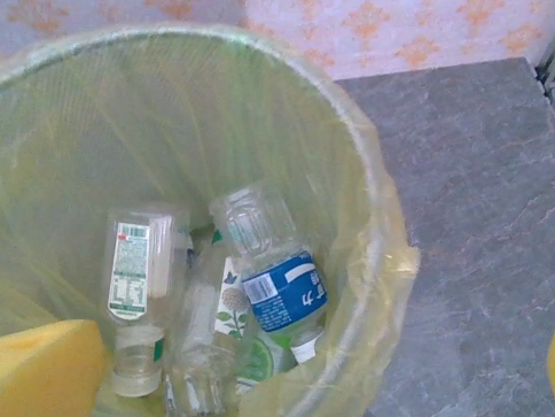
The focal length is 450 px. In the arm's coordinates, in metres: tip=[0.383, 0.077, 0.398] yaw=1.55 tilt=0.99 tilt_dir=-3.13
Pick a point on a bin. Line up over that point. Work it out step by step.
Bin: pixel (94, 122)
Where the gripper would land: (338, 389)
Error right in the picture ≈ -0.170 m
Error up in the picture ≈ 0.172 m
Picture right, in the arm's axes = (cos(yaw), sin(yaw)) = (cos(1.55), sin(1.55)) = (0.021, 1.000)
Picture up, in the arm's axes = (-sin(yaw), cos(yaw)) = (-1.000, 0.021)
Move = error right × picture right + error up × picture up = -0.170 × (0.021, 1.000) + 0.172 × (-1.000, 0.021) = (-0.176, -0.166) m
New position = tip + move = (0.383, 0.077) + (-0.176, -0.166) = (0.207, -0.089) m
Distance to move = √((-0.176)² + (-0.166)²) = 0.242 m
Lined up before the move (within 0.02 m)? 0.242 ≥ 0.02, so no
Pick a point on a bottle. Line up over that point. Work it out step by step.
Bottle: pixel (280, 275)
Where the gripper would land: (338, 389)
Error right in the picture ≈ -0.048 m
Error up in the picture ≈ 0.095 m
Picture right, in the arm's axes = (cos(yaw), sin(yaw)) = (cos(1.55), sin(1.55)) = (0.021, 1.000)
Picture up, in the arm's axes = (-sin(yaw), cos(yaw)) = (-1.000, 0.021)
Move = error right × picture right + error up × picture up = -0.048 × (0.021, 1.000) + 0.095 × (-1.000, 0.021) = (-0.096, -0.046) m
New position = tip + move = (0.383, 0.077) + (-0.096, -0.046) = (0.287, 0.031) m
Distance to move = √((-0.096)² + (-0.046)²) = 0.106 m
Lined up before the move (within 0.02 m)? 0.106 ≥ 0.02, so no
